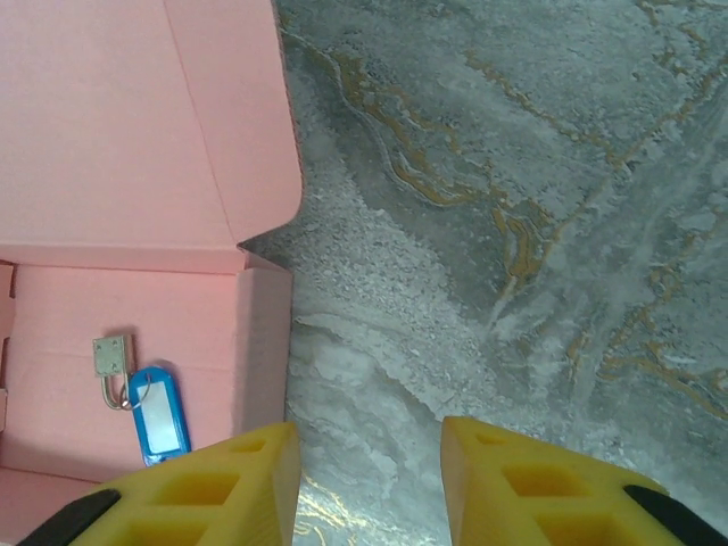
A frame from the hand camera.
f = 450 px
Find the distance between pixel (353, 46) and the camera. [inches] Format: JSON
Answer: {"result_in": 7.4}
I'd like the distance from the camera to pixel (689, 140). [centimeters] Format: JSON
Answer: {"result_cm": 15.9}
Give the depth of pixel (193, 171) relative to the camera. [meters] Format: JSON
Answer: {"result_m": 0.137}
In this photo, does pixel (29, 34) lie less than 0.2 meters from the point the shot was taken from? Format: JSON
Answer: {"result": true}
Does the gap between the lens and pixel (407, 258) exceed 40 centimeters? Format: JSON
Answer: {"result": false}
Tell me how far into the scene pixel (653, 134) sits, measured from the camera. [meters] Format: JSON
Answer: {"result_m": 0.162}
